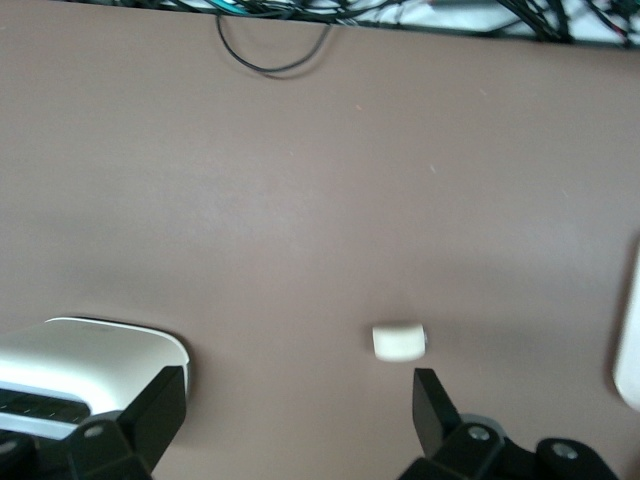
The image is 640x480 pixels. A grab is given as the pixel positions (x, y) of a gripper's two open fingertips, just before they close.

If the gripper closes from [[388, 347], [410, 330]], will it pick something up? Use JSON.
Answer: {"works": false, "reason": "too_narrow"}

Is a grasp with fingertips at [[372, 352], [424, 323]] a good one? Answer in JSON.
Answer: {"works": true}

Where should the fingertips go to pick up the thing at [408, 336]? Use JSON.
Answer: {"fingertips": [[363, 332], [432, 343]]}

